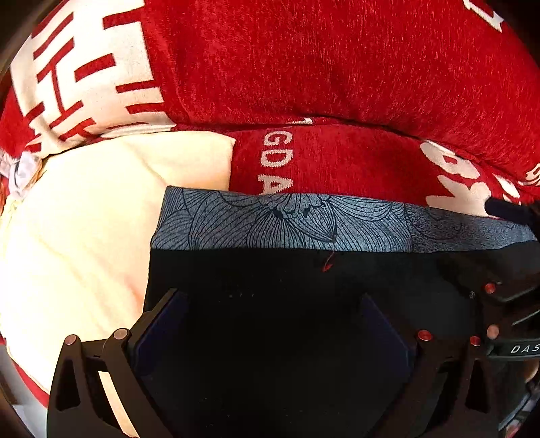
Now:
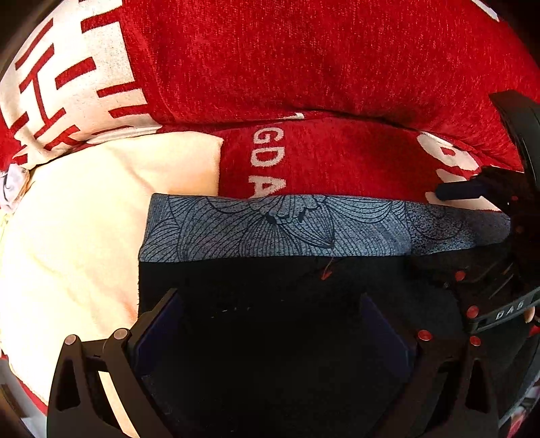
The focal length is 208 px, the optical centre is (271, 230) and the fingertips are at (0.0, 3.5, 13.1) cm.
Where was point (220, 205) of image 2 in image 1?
[231, 199]
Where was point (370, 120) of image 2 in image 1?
[374, 127]
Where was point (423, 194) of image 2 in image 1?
[424, 198]
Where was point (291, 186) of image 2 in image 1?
[298, 185]
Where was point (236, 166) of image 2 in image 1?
[246, 165]
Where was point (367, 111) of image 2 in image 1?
[371, 118]
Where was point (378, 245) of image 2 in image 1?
[378, 241]
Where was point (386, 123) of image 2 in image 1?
[390, 130]
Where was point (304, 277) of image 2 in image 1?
[307, 270]
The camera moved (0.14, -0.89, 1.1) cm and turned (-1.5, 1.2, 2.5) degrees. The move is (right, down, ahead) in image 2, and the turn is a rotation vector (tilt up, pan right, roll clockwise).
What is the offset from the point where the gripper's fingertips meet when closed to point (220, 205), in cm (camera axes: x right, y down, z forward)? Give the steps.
In image 1: (231, 199)
Lens distortion: small
With the camera's turn undone = (231, 199) rotated by (1.5, -1.2, -2.5) degrees = (225, 195)
Shift in y = 195 - 205 = -10 px
Pixels from centre = 195 - 230 = -35 px
Depth = (focal length * move down - pixels from centre * move ahead) / shift = (208 * (-0.89) - (-35) * 1.1) / (-10) = (-185.12 - (-38.5)) / (-10) = -146.62 / (-10) = 14.7 cm
Right of the camera = (x - centre x) * depth / focal length = (220 - 271) * 14.7 / 208 = -3.6 cm
Down from the camera = (y - centre y) * depth / focal length = (205 - 230) * 14.7 / 208 = -1.8 cm
From the fingertips = (right, down, depth) - fingertips = (-3.6, -1.8, 14.7) - (0.0, 3.5, 13.1) = (-3.6, -5.3, 1.6) cm
Between the fingers? no
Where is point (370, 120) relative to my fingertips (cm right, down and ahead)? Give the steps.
In image 1: (374, 127)
Lens distortion: too large to triangulate
Depth: about 21.0 cm
Right of the camera: about 12.2 cm
Down from the camera: about -13.6 cm
From the fingertips = (right, down, depth) - fingertips = (12.2, -13.6, 21.0) - (0.0, 3.5, 13.1) = (12.2, -17.1, 7.9) cm
Between the fingers? no
